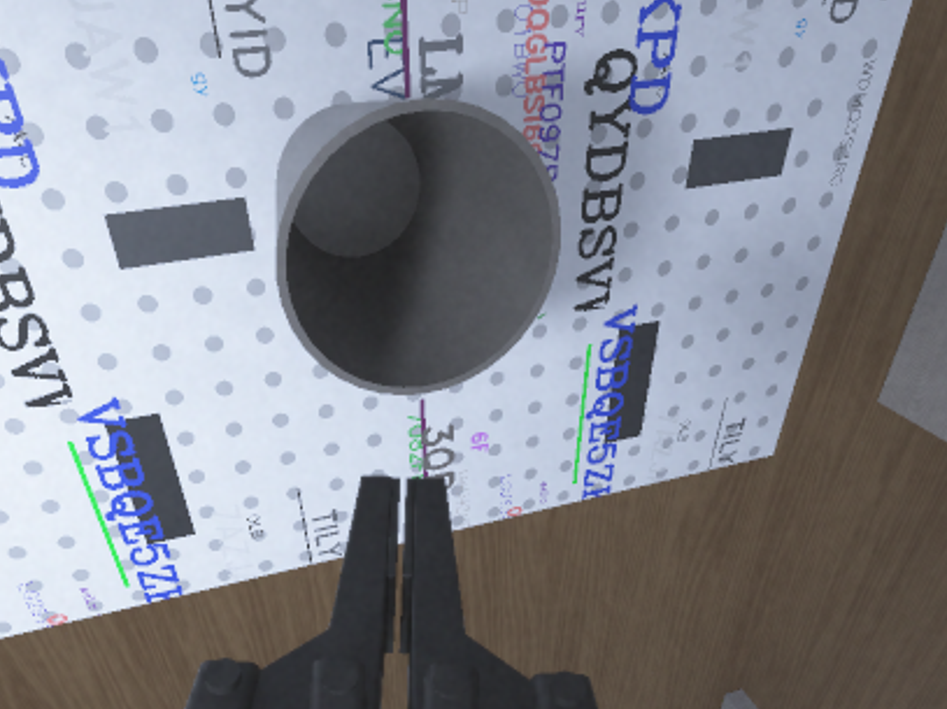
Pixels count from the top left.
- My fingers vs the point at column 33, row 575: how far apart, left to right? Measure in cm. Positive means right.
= -19.3
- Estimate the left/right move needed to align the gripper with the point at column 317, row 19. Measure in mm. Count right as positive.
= -36
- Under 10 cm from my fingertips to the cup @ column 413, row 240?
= No.
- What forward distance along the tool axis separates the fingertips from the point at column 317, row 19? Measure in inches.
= 8.0
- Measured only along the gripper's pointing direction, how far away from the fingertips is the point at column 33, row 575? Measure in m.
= 0.148
